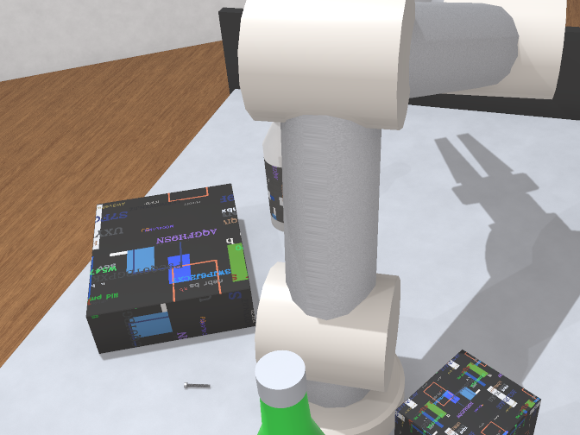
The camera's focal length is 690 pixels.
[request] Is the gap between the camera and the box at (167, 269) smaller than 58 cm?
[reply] no
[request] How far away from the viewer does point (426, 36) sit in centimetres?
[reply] In this image, the depth of point (426, 36) is roughly 52.6 cm.
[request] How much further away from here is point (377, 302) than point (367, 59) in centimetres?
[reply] Seen from the camera, point (377, 302) lies further off than point (367, 59) by about 11.3 cm.
